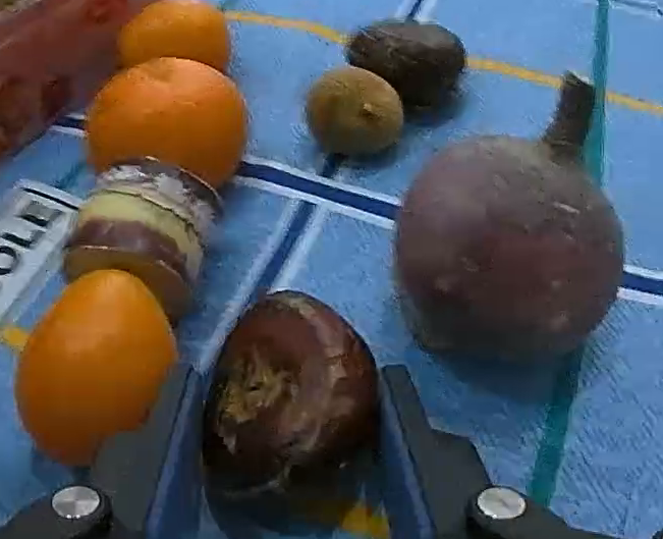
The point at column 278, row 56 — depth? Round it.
approx. 9 inches
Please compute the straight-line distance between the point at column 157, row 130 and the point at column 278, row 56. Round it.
approx. 3 inches
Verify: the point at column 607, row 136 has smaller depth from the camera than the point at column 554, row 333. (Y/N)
N
